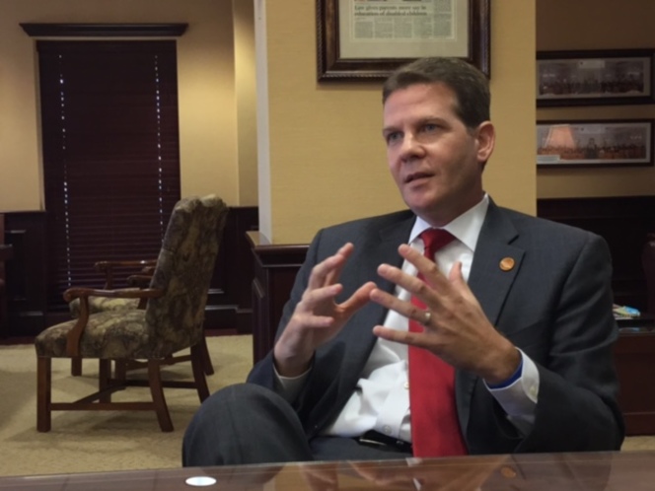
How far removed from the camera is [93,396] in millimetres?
4500

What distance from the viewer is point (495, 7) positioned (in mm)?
2971

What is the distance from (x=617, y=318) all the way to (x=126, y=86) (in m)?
4.58

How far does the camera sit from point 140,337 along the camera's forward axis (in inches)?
169

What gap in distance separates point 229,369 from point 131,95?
8.77 ft

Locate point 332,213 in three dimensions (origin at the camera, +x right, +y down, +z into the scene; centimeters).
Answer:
(2, -11, 296)

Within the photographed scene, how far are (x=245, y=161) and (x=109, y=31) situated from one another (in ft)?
4.82

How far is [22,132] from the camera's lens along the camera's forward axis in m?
6.96

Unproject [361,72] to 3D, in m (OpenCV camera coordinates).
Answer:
(0.11, -0.56, 2.93)

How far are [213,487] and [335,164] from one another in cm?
194

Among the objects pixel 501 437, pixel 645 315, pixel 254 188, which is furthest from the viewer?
pixel 254 188

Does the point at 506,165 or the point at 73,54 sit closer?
the point at 506,165

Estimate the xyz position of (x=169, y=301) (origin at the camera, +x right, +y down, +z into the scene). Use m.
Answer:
(-0.77, 0.27, 4.40)

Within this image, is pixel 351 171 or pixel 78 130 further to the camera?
pixel 78 130

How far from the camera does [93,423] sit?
4555 mm

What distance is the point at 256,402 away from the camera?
4.76ft

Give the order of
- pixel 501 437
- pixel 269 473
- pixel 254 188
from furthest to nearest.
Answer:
pixel 254 188
pixel 501 437
pixel 269 473

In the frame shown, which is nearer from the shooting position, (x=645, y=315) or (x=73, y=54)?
(x=645, y=315)

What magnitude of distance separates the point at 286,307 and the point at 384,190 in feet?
3.77

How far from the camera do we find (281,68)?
115 inches

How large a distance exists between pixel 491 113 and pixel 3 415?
3.08 metres

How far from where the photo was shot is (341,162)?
2953 mm

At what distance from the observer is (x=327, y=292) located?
1473 mm
